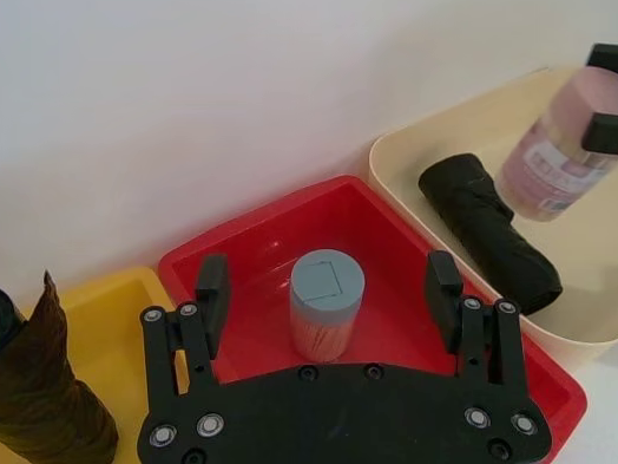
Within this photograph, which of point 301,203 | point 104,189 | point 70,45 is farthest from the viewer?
point 301,203

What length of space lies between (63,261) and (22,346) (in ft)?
0.458

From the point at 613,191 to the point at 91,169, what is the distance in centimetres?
51.3

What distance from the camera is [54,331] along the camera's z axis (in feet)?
0.708

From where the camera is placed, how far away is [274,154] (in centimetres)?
36.7

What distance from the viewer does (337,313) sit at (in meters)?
0.303

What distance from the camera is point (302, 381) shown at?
0.108 m

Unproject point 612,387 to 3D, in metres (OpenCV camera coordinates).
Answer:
(0.237, 0.122, 0.355)

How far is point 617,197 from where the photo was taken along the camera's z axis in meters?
0.491

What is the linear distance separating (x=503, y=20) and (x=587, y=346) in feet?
0.984

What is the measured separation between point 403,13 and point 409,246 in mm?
178

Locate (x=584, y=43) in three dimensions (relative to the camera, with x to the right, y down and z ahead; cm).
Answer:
(32.8, -22.5, 53.5)

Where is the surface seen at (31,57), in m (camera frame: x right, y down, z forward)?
(-0.137, -0.087, 0.231)

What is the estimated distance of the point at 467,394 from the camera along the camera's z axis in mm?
105

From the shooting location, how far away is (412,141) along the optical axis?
45.4cm

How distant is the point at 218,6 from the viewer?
0.874 ft

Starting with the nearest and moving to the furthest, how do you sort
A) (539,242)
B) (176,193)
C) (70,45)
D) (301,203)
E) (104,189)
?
(70,45) → (104,189) → (176,193) → (301,203) → (539,242)

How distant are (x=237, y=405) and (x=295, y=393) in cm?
1.3

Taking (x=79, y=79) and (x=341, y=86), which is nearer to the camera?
(x=79, y=79)

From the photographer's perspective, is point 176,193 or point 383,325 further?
point 383,325

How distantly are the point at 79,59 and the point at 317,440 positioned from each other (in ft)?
0.766

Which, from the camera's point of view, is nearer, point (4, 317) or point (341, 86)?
point (4, 317)

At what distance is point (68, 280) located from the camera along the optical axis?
0.334 metres
